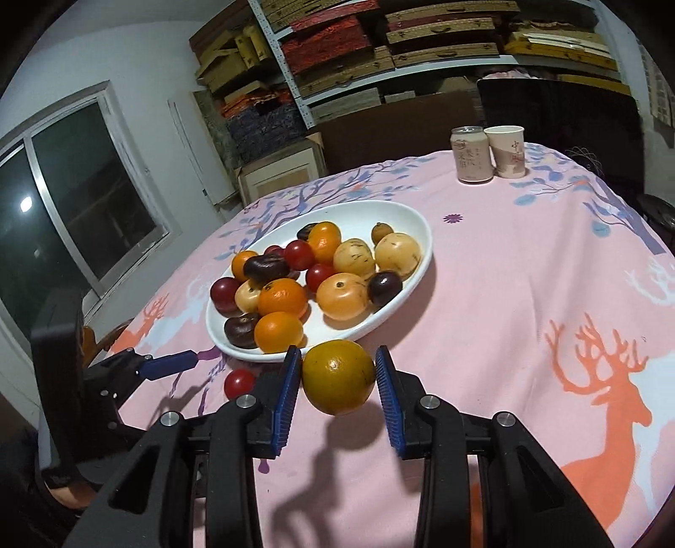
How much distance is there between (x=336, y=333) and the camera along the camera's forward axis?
0.210m

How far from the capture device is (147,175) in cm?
106.2

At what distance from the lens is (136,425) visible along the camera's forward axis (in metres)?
0.198

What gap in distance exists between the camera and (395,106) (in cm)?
102.9

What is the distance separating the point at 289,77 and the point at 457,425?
1590 millimetres

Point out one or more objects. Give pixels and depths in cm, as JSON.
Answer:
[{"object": "white plate", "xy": [404, 219], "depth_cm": 28.1}, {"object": "orange", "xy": [338, 377], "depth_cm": 10.8}]

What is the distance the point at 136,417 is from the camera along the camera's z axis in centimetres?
20.9

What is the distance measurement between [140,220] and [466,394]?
1.635 m

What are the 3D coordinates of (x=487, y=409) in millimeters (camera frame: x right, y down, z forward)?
(85, 70, 119)

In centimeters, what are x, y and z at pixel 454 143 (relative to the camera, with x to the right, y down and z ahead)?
(18.4, -23.0, 34.0)

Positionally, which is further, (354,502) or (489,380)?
(489,380)

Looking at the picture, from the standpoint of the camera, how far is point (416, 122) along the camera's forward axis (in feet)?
3.416

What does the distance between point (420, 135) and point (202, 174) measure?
50.96 inches

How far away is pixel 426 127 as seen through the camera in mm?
1034

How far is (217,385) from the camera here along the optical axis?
0.221 meters

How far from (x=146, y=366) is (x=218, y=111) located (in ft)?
6.156

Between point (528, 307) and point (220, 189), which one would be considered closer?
point (528, 307)

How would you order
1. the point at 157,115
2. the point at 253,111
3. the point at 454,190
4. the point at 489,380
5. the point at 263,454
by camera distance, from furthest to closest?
the point at 253,111 > the point at 157,115 > the point at 454,190 > the point at 489,380 > the point at 263,454
